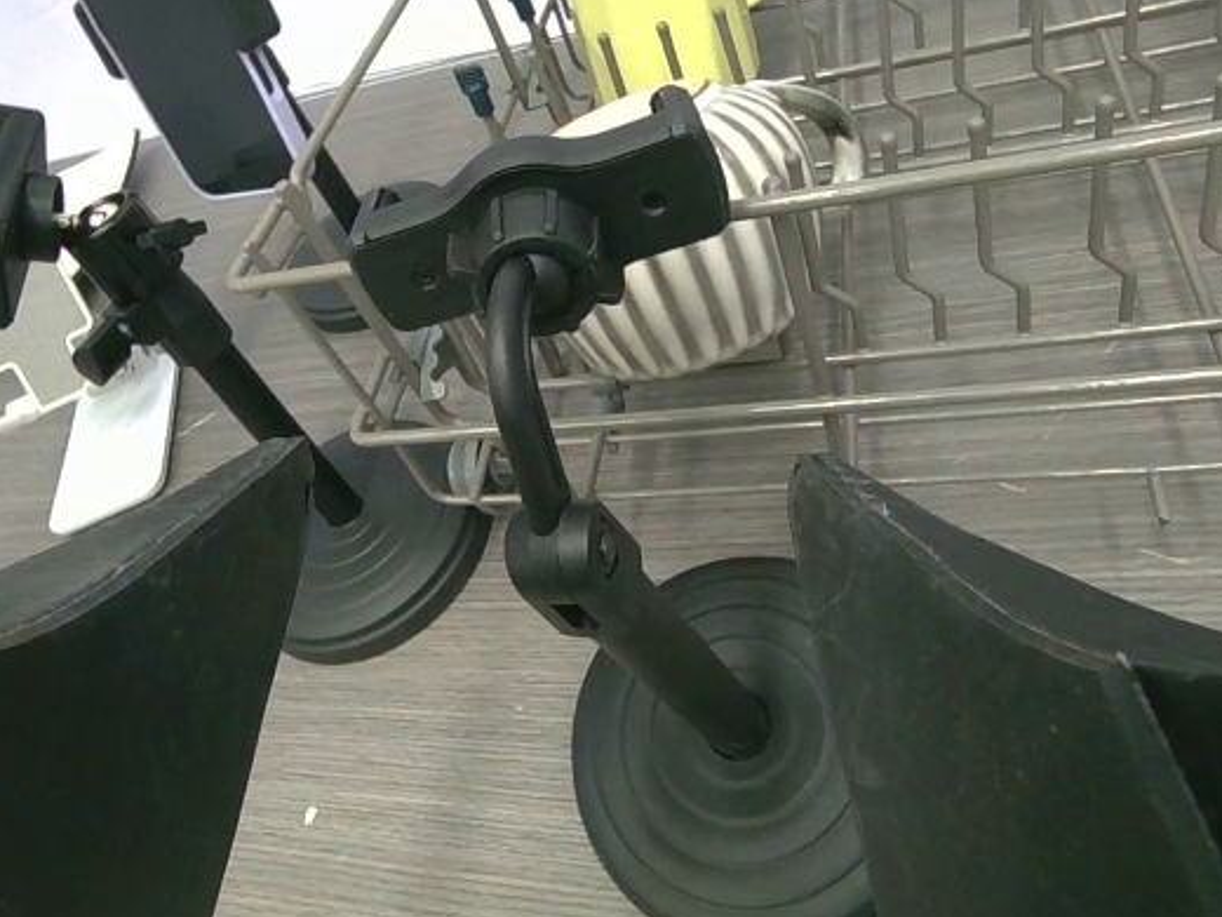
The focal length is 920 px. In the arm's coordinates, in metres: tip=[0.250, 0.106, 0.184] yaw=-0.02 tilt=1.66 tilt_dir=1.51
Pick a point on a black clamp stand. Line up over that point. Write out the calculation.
Black clamp stand: pixel (717, 819)
Spot straight below the gripper: (593, 551)
Gap right in the picture ≈ -0.012 m, ignoring height (the point only appears right of the landing spot because of the viewpoint)
Gap up in the picture ≈ -0.001 m
Picture right, in the arm's axes = (cos(yaw), sin(yaw)) = (cos(-0.02), sin(-0.02)) = (1.000, -0.020)
Picture up, in the arm's axes = (-sin(yaw), cos(yaw)) = (0.020, 1.000)
Move = gap right × picture right + gap up × picture up = -0.012 × (1.000, -0.020) + (-0.001) × (0.020, 1.000) = (-0.012, -0.001) m
Goal = tip + move = (0.250, 0.106) + (-0.012, -0.001) = (0.238, 0.105) m
Length of the move = √((-0.012)² + (-0.001)²) = 0.012 m
Lined up already (within 0.02 m)? 0.012 < 0.02, so yes
